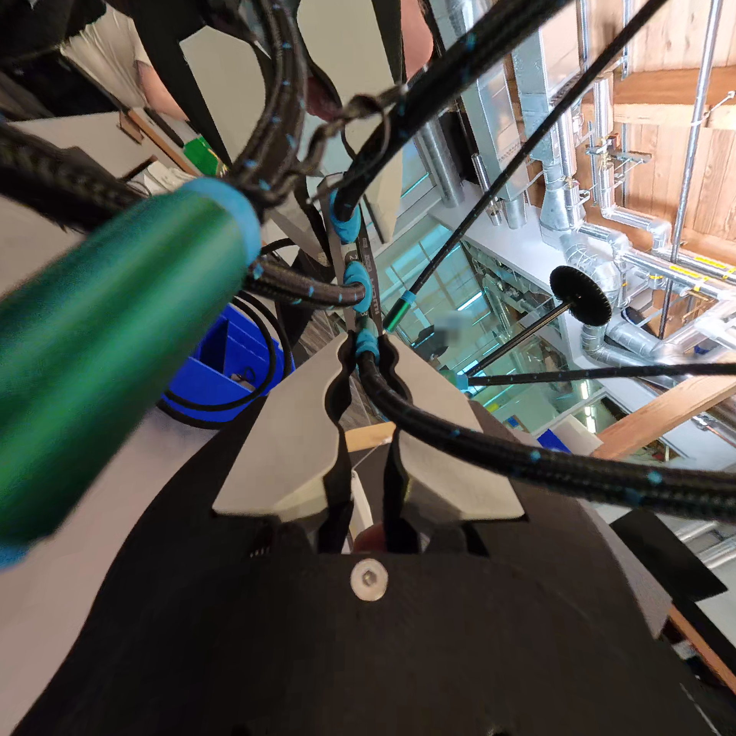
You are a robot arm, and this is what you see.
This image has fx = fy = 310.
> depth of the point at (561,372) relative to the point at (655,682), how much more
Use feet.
0.7 feet.
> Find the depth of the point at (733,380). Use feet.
6.5 feet.
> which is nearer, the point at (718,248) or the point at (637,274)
The point at (718,248).
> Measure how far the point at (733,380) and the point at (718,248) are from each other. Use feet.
4.2 feet.
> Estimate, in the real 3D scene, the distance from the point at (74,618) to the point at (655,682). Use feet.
1.2 feet.
